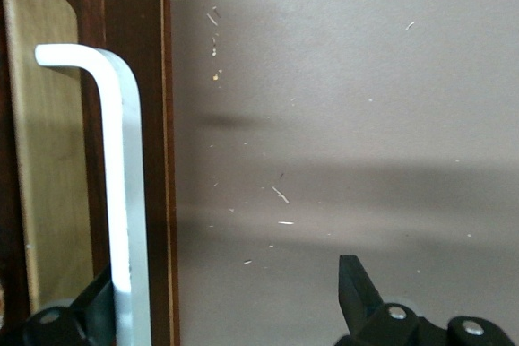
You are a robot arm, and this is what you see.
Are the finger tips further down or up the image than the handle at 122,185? down
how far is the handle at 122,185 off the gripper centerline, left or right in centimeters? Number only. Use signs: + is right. -3.6
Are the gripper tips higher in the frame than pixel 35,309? yes
